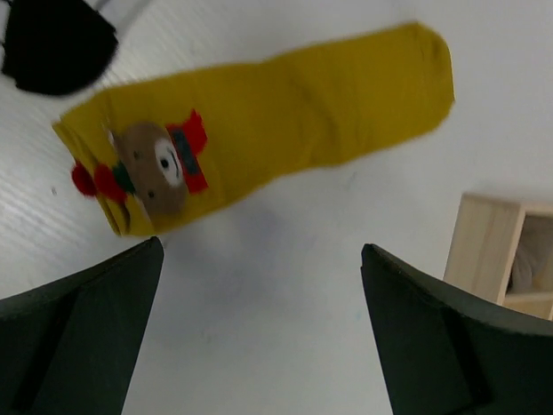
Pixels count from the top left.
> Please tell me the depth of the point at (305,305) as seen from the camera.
About 276mm
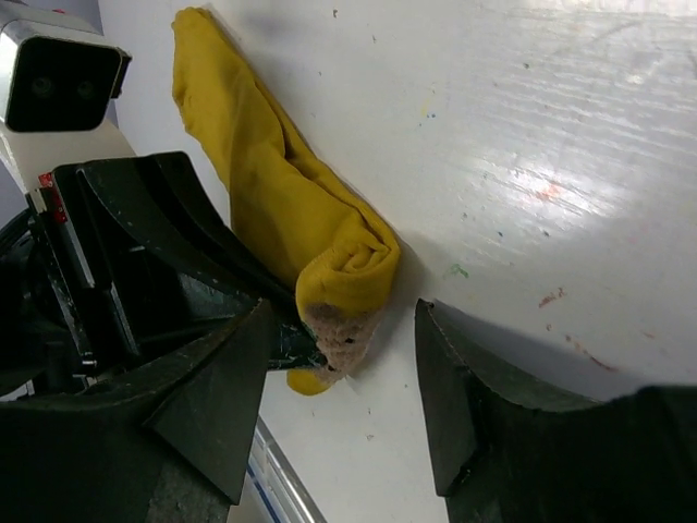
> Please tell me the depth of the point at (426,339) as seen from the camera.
About 120mm
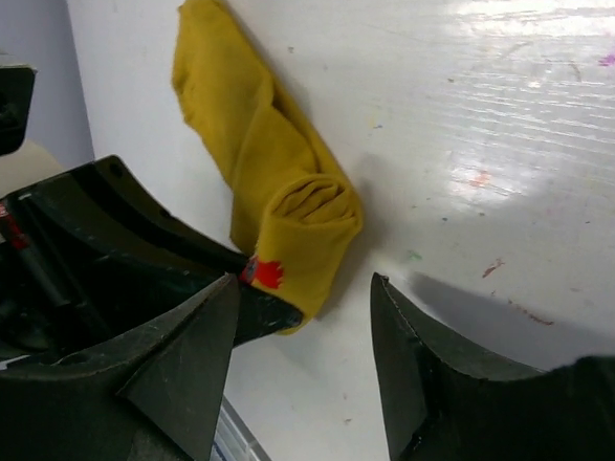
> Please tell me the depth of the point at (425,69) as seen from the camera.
About 127mm
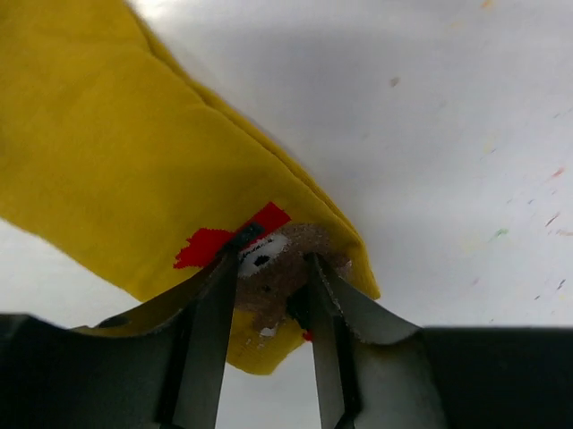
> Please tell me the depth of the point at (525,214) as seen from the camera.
About 176mm
